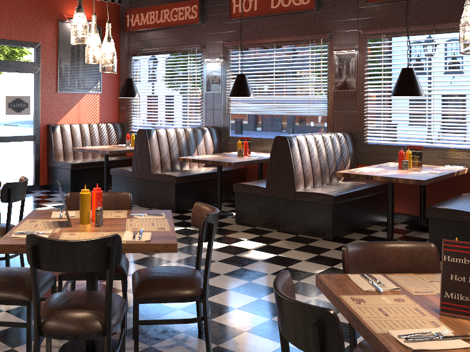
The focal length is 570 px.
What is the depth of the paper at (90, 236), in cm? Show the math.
Opposite edges: (60, 236), (122, 235)
True size ≈ 34.6 cm
Size in the image = √((122 − 60)² + (236 − 235)²) = 62 px
Depth = focal length × true size ÷ size in the image = 570 × 34.6 ÷ 62 = 318.1 cm
